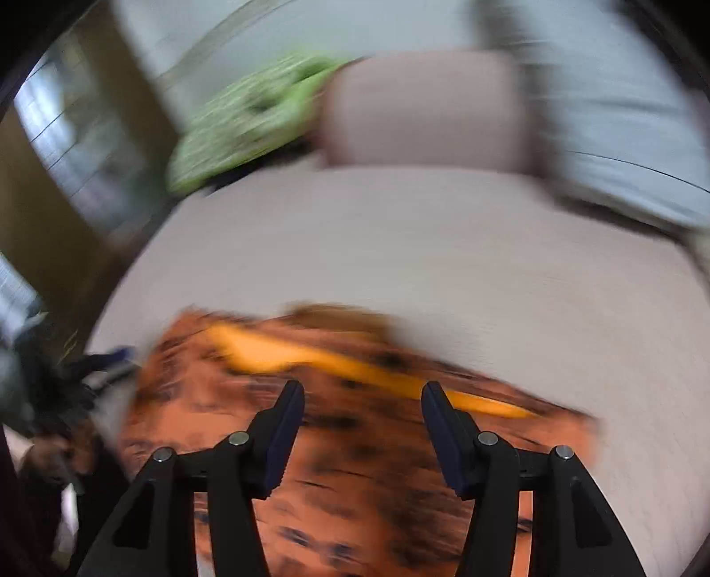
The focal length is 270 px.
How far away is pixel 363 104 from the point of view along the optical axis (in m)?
0.393

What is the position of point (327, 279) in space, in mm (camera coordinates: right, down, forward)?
(-37, -37, 337)

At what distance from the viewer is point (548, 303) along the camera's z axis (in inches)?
9.49

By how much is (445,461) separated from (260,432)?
6.1 centimetres

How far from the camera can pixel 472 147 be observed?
0.362 m

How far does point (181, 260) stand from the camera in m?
0.485

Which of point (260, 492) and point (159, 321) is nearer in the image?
point (260, 492)

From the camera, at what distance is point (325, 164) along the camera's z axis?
0.519 meters

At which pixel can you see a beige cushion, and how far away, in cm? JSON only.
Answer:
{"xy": [421, 106], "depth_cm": 35.7}

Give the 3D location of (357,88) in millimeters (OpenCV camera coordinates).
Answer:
(0, -406, 385)

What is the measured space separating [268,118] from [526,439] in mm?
646

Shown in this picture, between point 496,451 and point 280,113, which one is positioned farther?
point 280,113

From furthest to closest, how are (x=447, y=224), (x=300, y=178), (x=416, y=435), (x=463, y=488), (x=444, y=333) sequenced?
(x=300, y=178)
(x=447, y=224)
(x=444, y=333)
(x=416, y=435)
(x=463, y=488)

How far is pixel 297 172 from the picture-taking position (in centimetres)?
55.6

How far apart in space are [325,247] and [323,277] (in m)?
0.057

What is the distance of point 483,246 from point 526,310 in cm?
10.1

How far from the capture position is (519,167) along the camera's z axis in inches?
13.69

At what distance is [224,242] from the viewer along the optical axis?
465 millimetres
